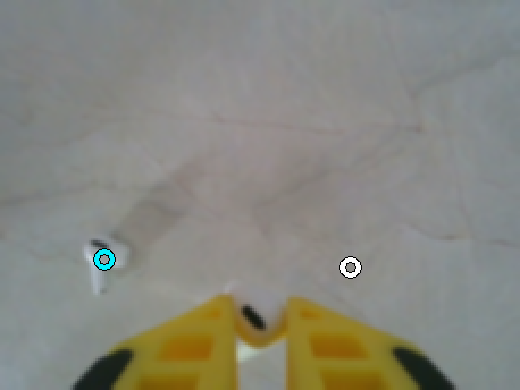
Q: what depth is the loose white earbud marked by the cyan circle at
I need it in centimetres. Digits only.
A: 16.4
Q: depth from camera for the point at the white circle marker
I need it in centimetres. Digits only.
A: 16.0
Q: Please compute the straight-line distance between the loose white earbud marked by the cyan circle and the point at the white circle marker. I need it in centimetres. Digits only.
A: 12.6
